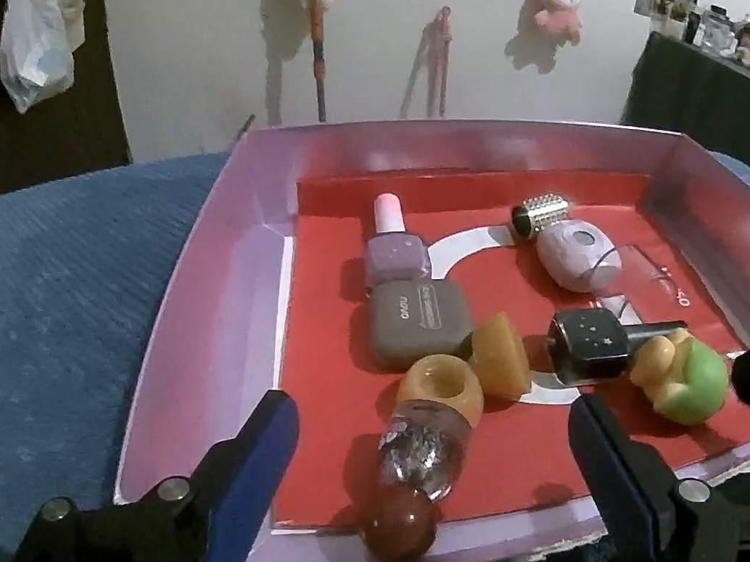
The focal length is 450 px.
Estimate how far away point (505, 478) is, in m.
0.163
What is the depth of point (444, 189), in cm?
28.8
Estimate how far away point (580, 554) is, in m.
0.139
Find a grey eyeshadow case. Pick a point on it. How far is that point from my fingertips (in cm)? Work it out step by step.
Where the fingertips would meet: pixel (429, 399), depth ≈ 13.1 cm
Grey eyeshadow case: pixel (416, 317), depth ≈ 20.4 cm
Ahead = object depth − fingertip depth = 20.4 − 13.1 = 7.3 cm
Right of the fingertips ≈ -0.6 cm
Down from the fingertips ≈ -1.9 cm
Distance = √(ahead² + right² + down²) = √(7.3² + (-0.6)² + (-1.9)²) = 7.6 cm
